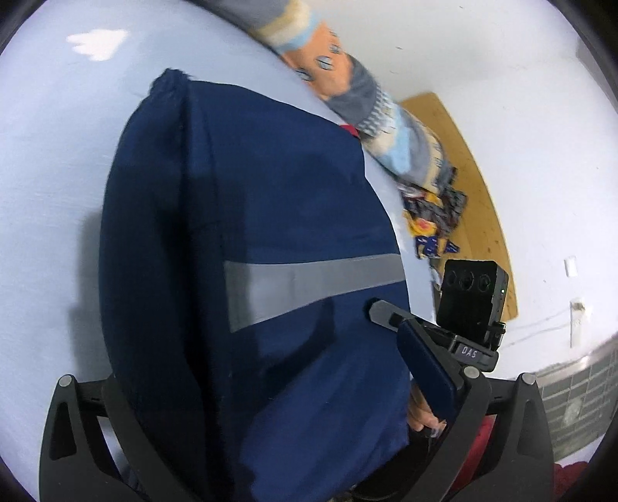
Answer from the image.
What's farther from the viewpoint: the surface at (232, 77) or the surface at (459, 126)? Tell me briefly. -> The surface at (459, 126) lies farther out.
The surface at (435, 251): more than 200 cm from the lens or not? -> no
How far does the camera sit from the surface at (467, 87)? Tell me briefly. -> Roughly 90.9 cm.
